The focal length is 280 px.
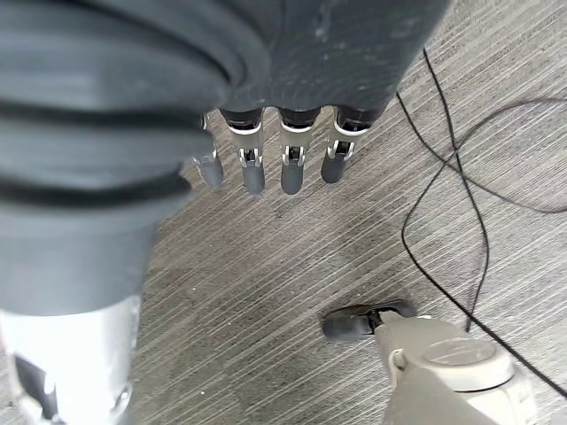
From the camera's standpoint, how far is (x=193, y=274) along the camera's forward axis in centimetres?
68.7

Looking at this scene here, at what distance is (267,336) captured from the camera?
2.057 ft

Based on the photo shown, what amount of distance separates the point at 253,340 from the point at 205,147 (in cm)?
63.4

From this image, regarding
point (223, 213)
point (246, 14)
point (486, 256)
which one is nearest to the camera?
point (246, 14)

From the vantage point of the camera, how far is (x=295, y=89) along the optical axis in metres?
0.081

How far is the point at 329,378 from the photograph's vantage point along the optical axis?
1.922 ft

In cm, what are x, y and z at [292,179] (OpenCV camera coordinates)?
(2.1, -4.5, 25.6)

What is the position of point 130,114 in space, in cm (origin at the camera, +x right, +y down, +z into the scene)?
(-2.2, -1.8, 4.5)

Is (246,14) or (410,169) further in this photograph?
(410,169)

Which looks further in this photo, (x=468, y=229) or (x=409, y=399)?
(x=468, y=229)

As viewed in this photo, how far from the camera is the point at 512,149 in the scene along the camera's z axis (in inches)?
21.12

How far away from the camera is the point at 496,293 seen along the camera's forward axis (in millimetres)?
519

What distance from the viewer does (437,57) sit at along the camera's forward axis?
1.969ft

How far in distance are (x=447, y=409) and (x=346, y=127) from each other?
0.213 metres

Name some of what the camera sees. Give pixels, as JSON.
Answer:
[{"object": "floor", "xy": [267, 265]}]

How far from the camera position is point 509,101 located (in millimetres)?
551

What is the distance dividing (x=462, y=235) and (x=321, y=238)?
27.0 centimetres

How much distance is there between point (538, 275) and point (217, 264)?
0.635 metres
